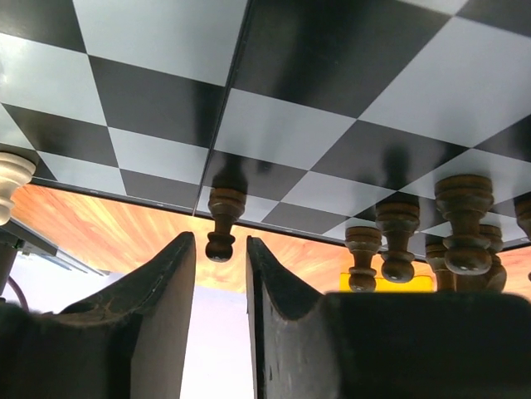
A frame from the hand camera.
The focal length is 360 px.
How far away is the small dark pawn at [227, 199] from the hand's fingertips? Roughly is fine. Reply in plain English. About 2 cm straight-line.
